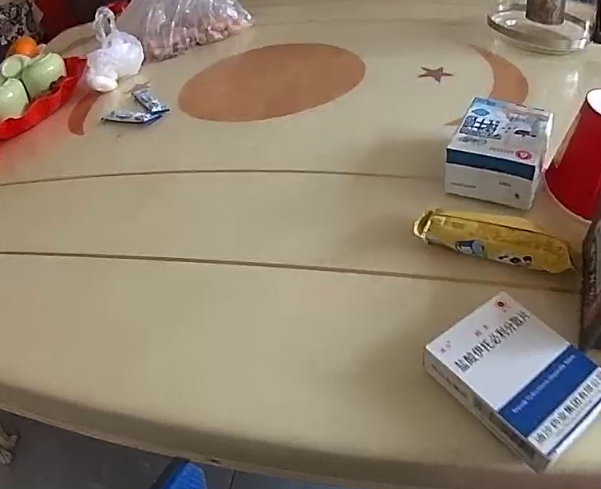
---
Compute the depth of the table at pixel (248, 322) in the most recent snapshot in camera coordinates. 293mm
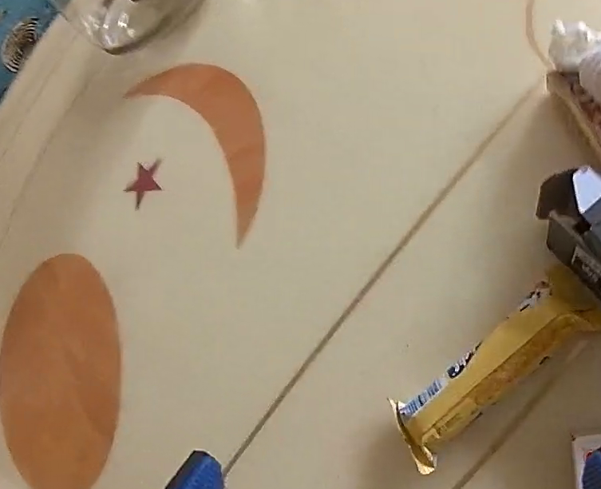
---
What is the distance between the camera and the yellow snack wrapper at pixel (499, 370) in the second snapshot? 182mm
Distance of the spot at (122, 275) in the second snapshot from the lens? 336mm
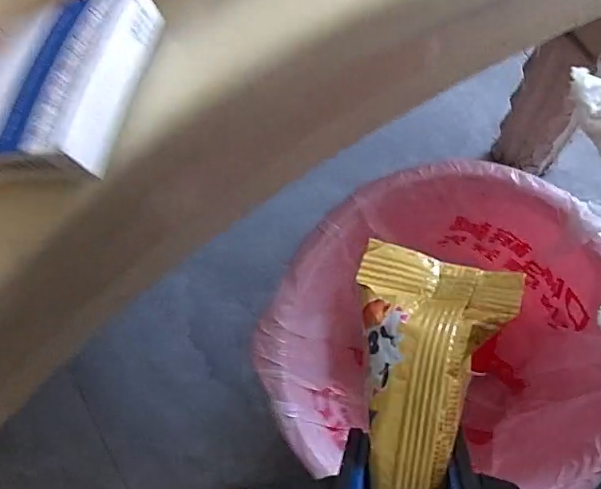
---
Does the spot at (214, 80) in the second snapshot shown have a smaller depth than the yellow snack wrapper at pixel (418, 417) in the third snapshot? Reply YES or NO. NO
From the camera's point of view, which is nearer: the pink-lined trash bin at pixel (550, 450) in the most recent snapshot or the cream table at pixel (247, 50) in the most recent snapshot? the cream table
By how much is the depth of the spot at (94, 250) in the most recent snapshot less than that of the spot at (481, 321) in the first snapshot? 90mm
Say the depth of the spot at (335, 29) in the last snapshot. 134mm
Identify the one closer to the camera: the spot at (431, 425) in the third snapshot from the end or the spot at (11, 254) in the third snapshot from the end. the spot at (431, 425) in the third snapshot from the end
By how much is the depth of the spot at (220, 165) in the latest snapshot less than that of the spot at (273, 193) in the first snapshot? 220mm
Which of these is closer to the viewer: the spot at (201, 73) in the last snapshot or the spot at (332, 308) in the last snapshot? the spot at (201, 73) in the last snapshot
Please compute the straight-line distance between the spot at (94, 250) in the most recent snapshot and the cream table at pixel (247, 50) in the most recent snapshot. 75mm
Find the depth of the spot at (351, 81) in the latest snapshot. 157mm
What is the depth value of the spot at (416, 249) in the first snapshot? 312mm
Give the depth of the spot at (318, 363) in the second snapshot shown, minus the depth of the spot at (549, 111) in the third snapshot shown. -184mm
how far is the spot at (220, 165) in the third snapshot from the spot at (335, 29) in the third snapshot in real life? 55mm
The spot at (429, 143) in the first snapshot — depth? 396mm
